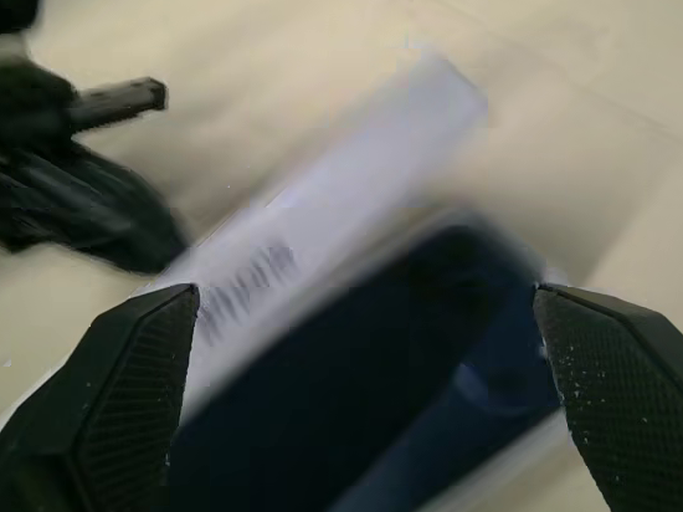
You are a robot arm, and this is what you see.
Work out how far the point at (x=378, y=0) is from the camera's viewpoint. I'd estimate 339 mm.
Along the optical axis, what's the offset from the point at (x=112, y=498) to the point at (x=566, y=291)? It's 33 mm farther away.
Find the depth of the point at (x=4, y=220). It's 165 mm away.
How far does the point at (x=34, y=114) lie from the point of view of this shot? I'd say 160 mm.
Report the depth value at the point at (x=604, y=348). That's 79 mm.
What's the distance to the point at (x=165, y=397) from the camera position? Depth: 79 mm.
dist the point at (x=378, y=0) to the point at (x=604, y=348)? That's roughly 323 mm.
